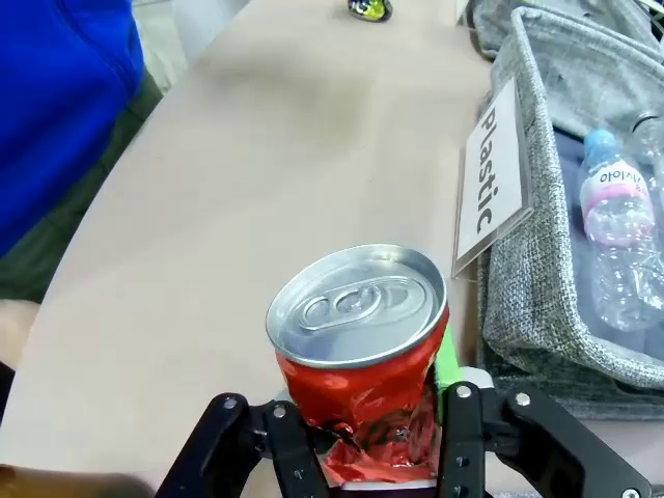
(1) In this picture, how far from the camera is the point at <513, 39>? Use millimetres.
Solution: 213 mm.
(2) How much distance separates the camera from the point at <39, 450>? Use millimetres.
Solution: 178 mm.
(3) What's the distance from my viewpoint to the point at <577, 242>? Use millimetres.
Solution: 231 mm.
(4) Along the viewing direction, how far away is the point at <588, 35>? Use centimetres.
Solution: 22.7 cm.
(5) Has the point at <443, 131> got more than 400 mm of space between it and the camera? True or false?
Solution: False.
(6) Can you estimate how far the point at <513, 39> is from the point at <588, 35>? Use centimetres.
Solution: 9.9 cm.
